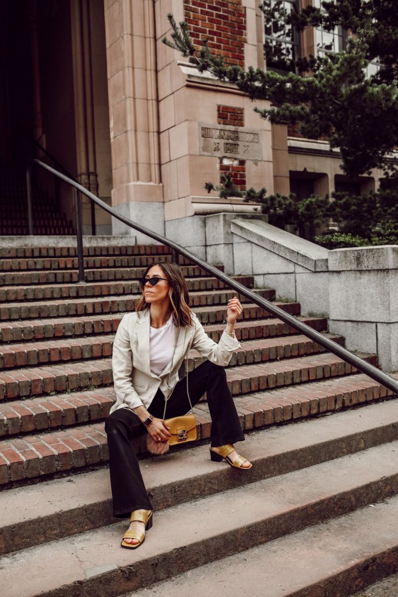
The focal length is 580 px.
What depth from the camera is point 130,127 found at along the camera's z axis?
8109 mm

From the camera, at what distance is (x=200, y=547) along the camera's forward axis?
9.43 feet

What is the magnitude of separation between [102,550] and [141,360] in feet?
3.42

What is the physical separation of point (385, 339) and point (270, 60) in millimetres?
4214

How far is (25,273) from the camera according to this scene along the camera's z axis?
19.4 ft

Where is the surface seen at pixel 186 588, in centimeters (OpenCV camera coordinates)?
(-6, 135, 270)

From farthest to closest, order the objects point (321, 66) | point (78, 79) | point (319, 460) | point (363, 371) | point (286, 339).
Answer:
1. point (78, 79)
2. point (321, 66)
3. point (286, 339)
4. point (319, 460)
5. point (363, 371)

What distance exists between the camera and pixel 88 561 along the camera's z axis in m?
2.68

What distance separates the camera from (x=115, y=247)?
7160mm

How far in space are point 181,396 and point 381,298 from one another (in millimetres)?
2674

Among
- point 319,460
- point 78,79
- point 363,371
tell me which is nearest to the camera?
point 363,371

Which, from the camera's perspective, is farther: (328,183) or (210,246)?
(328,183)

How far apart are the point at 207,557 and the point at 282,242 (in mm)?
4218

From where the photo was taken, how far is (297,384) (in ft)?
16.5

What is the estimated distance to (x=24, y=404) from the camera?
150 inches

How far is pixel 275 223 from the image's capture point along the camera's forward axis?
24.7 feet

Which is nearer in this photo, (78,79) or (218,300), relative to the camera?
(218,300)

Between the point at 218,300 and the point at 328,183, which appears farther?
the point at 328,183

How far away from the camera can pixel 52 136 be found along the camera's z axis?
39.4ft

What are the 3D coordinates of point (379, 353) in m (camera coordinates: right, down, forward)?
(1.73, 0.52, 5.57)

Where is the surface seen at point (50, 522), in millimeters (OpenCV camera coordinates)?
(-737, 1116, 2883)

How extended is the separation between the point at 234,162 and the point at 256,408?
15.6 feet

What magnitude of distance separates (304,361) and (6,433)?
2.84 metres
